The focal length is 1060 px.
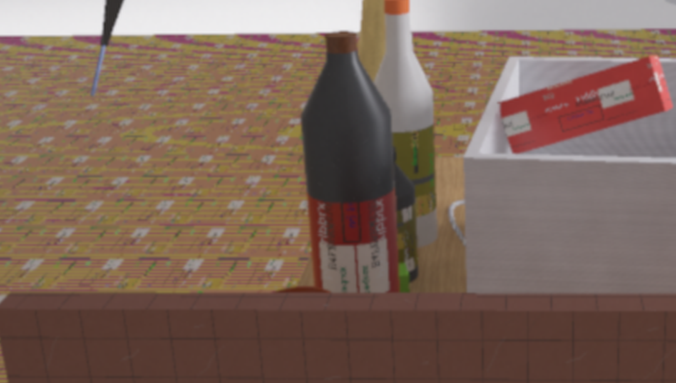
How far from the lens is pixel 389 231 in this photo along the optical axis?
1059 millimetres

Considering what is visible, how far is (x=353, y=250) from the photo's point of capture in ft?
3.433

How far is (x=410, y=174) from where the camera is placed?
1.272m

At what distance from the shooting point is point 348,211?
103.3 centimetres

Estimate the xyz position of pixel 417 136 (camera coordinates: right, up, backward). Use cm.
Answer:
(9.4, 6.5, -125.8)

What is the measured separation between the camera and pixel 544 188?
0.927 meters

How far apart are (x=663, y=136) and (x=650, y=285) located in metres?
0.369

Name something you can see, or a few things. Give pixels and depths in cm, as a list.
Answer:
- bottle (350, 176): 102.0 cm
- box (584, 104): 105.7 cm

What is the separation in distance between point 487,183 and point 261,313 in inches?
16.81

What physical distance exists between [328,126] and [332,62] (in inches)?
2.41

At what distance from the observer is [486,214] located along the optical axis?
0.950m

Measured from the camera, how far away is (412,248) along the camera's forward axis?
3.946 feet

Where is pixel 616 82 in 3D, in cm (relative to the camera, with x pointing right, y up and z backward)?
(27.8, 10.9, -104.2)

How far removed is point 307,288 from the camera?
103.6cm
